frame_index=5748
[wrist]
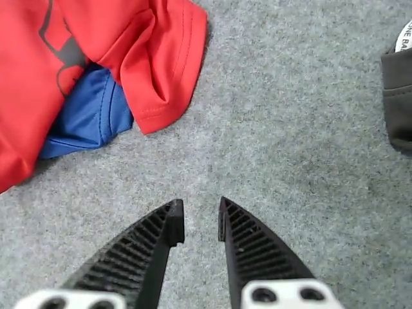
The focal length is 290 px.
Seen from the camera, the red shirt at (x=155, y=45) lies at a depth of 21 cm.
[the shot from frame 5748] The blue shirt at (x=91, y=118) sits 21 cm from the camera.
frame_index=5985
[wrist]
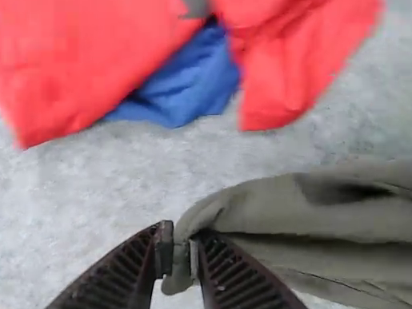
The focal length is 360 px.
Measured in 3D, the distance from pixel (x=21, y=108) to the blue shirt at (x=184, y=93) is 8 cm.
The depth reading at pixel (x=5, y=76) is 18 cm.
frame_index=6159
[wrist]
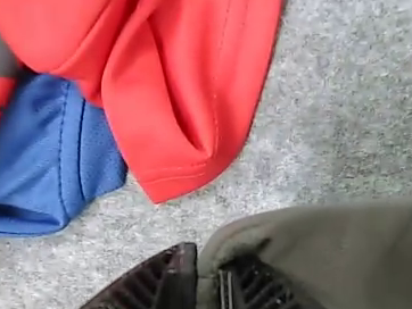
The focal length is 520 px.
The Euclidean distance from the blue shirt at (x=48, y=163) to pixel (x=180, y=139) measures 5 cm.
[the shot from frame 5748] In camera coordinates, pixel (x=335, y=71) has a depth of 19 cm.
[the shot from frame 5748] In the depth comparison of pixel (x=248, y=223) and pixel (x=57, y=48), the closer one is pixel (x=248, y=223).
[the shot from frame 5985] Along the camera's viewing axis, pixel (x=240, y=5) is 16 cm out.
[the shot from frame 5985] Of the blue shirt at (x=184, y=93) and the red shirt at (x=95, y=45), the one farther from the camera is the blue shirt.
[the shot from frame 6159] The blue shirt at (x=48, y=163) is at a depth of 18 cm.
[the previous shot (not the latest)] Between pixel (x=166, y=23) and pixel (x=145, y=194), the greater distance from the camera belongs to pixel (x=145, y=194).
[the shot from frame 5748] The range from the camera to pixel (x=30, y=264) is 24 cm.
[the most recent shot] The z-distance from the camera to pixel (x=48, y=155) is 18 cm.
